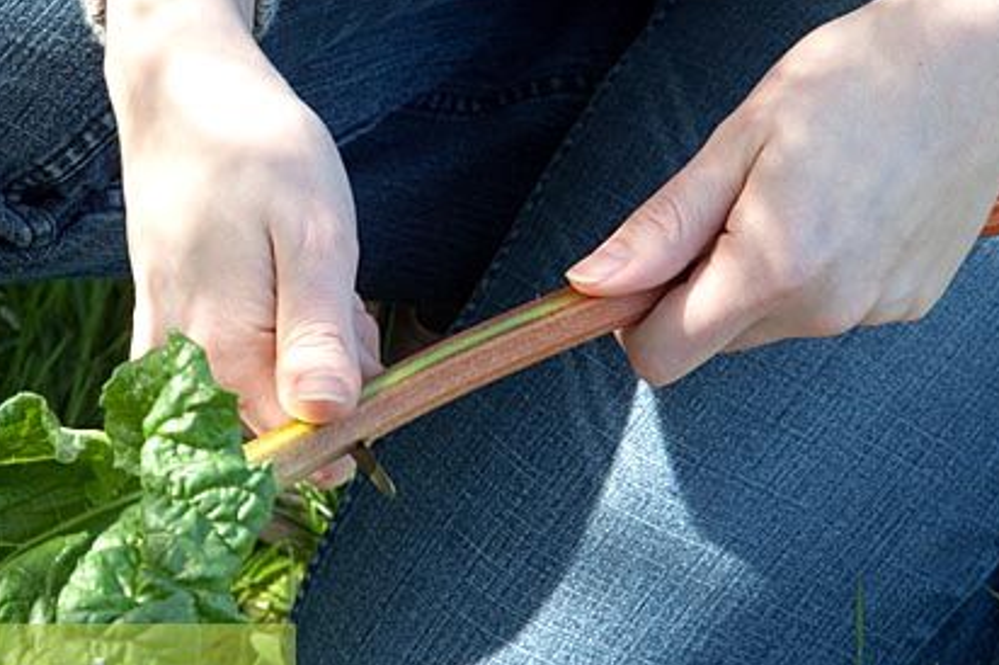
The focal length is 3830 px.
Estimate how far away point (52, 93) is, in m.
1.221
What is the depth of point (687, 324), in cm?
109.0
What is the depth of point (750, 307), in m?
1.088
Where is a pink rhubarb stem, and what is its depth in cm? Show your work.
Position in the image: (447, 374)
Edge pixels: (253, 462), (660, 287)
Size in the image = √((660 − 253)² + (462 − 287)²) = 443 px
Actual size ≈ 12.5 cm
Distance = focal length × actual size ÷ size in the image = 3830 × 12.5 ÷ 443 = 108.1 cm
